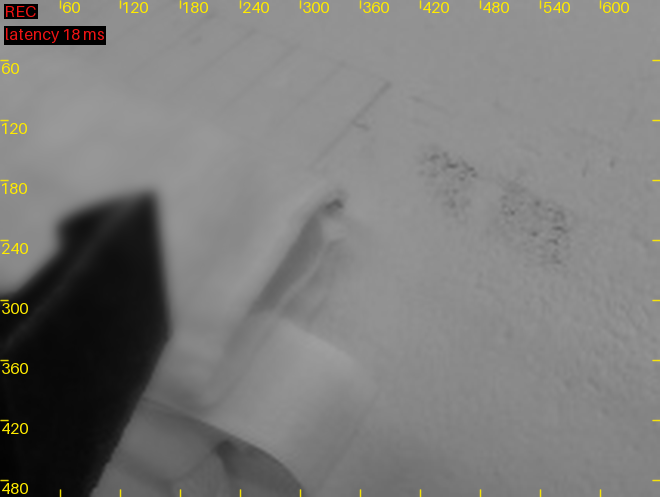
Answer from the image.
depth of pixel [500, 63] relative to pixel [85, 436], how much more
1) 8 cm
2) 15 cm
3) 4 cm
2
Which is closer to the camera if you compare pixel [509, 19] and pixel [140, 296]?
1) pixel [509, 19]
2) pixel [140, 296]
2
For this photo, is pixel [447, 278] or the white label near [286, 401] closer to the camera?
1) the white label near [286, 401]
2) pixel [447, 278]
1
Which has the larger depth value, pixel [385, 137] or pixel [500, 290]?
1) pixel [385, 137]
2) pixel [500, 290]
1
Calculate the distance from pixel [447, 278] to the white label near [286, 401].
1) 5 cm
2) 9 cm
1
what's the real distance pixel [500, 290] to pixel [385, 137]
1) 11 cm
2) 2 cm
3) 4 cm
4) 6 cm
4
